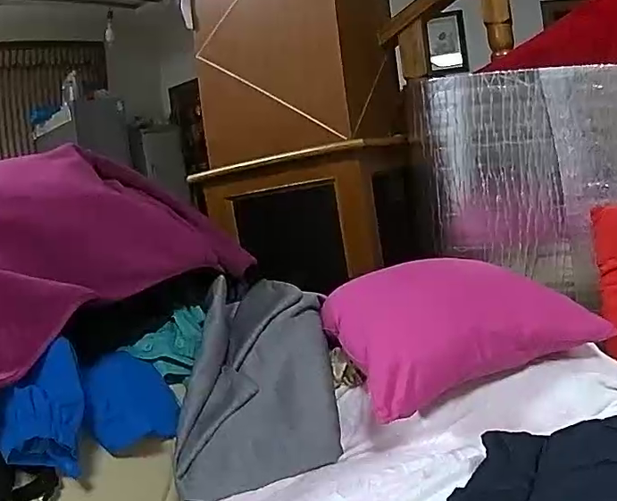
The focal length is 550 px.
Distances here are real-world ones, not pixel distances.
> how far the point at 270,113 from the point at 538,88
Approximately 589 mm.
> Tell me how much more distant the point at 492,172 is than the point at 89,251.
Approximately 433 mm.
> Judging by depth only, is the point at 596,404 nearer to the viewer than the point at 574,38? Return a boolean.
True
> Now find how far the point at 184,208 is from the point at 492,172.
Approximately 678 mm.
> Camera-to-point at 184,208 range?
Approximately 1045 mm.
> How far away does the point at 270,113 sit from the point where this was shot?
Approximately 1203 mm.
